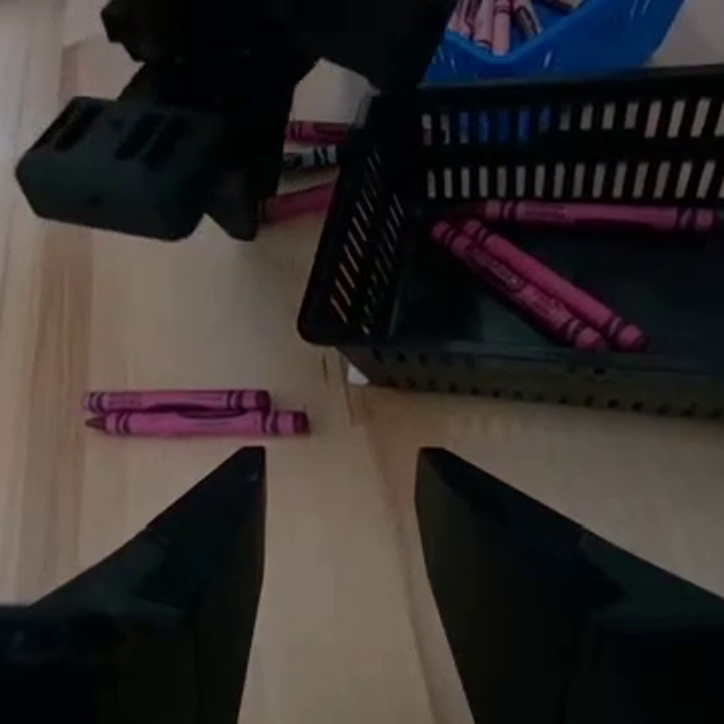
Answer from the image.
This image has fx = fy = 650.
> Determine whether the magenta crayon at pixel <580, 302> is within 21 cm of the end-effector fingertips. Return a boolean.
true
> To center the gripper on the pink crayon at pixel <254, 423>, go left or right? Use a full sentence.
Relative to the gripper, the pink crayon at pixel <254, 423> is on the left.
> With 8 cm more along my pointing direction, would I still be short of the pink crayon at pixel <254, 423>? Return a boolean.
true
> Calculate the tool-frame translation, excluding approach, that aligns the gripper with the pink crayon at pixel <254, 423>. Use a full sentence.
In the gripper's own frame, pointing the fingers straight at the pink crayon at pixel <254, 423> calls for a shift of 2.3 cm to the left and 4.6 cm down.
